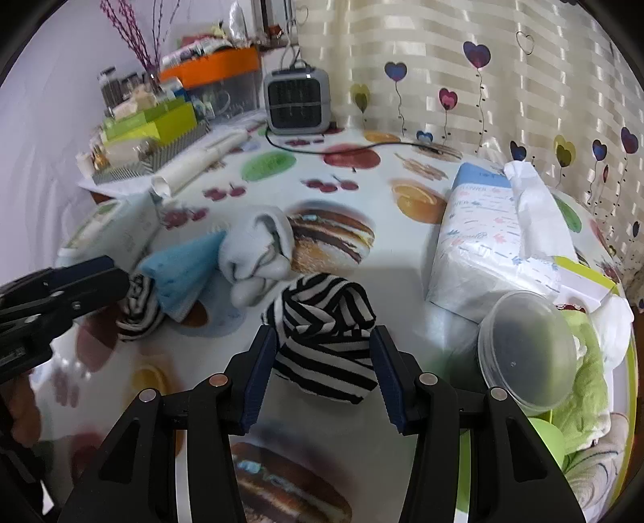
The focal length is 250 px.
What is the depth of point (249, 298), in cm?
16.9
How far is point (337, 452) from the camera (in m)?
0.115
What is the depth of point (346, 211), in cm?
25.1
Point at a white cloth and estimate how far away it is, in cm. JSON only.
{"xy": [256, 253], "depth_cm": 16.0}
